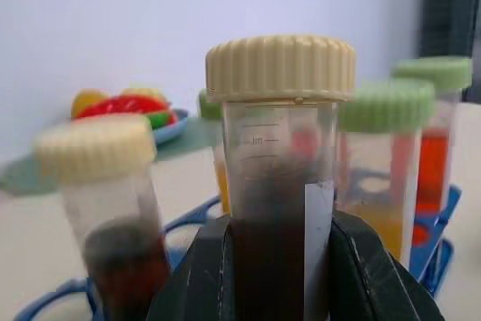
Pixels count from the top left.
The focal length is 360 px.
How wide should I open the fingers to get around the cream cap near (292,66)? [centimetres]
1.2 cm.
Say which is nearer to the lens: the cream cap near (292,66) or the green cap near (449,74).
The cream cap.
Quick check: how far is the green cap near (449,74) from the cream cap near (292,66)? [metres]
0.127 m.
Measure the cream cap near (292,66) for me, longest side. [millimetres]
32 mm.
